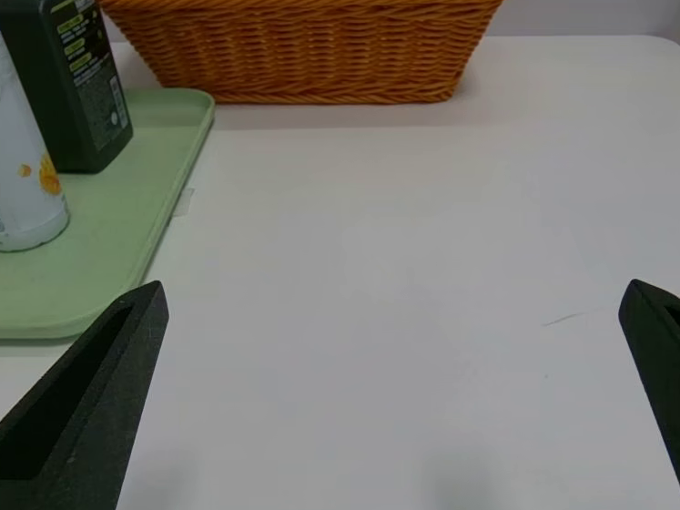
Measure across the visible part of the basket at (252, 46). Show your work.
Real size ≈ 24.0 cm
Edges: (136, 48), (473, 48)
Size in the image = 473 - 136 = 337 px
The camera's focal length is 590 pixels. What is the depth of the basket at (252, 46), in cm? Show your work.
Depth = focal length · real size / size in the image = 590 · 24.0 / 337 = 42.0 cm
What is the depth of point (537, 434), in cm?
22.1
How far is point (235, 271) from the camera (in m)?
0.298
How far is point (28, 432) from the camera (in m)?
0.082
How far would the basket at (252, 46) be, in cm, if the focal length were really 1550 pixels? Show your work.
Depth = focal length · real size / size in the image = 1550 · 24.0 / 337 = 110.4 cm
